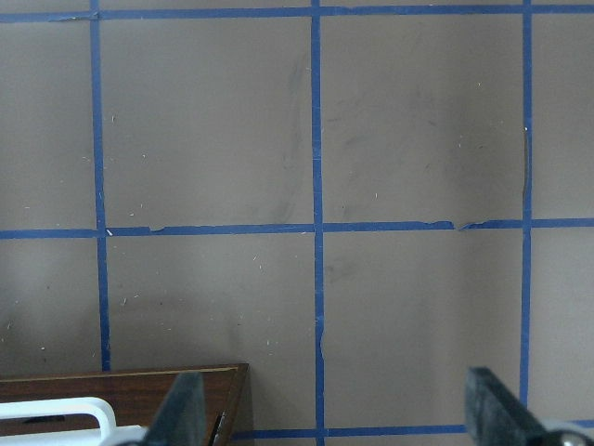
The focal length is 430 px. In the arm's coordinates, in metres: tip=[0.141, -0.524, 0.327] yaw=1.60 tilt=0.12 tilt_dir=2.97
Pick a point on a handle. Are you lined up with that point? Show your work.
Handle: at (94, 406)
Spot straight below the gripper: (306, 278)
Gap right in the picture ≈ -0.178 m
Gap up in the picture ≈ -0.084 m
Picture right, in the arm's axes = (cos(yaw), sin(yaw)) = (cos(1.60), sin(1.60)) = (-0.029, 1.000)
Picture up, in the arm's axes = (-sin(yaw), cos(yaw)) = (-1.000, -0.029)
Move = gap right × picture right + gap up × picture up = -0.178 × (-0.029, 1.000) + (-0.084) × (-1.000, -0.029) = (0.089, -0.176) m
New position = tip + move = (0.141, -0.524) + (0.089, -0.176) = (0.230, -0.700) m
Distance to move = √(0.089² + (-0.176)²) = 0.197 m
Lined up (within 0.02 m)? 0.197 ≥ 0.02, so no
